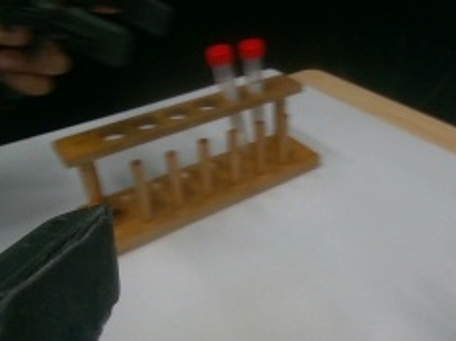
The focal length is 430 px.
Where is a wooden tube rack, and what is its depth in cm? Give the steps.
Position in the image: (166, 201)
Endpoints: (88, 196), (287, 136)
Span in the image = √((287 - 88)² + (196 - 136)²) = 208 px
Physical span ≈ 19.4 cm
Depth = focal length · physical span / span in the image = 430 · 19.4 / 208 = 40.1 cm
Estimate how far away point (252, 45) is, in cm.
39.2
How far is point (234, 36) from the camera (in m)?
1.391
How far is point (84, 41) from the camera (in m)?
0.267
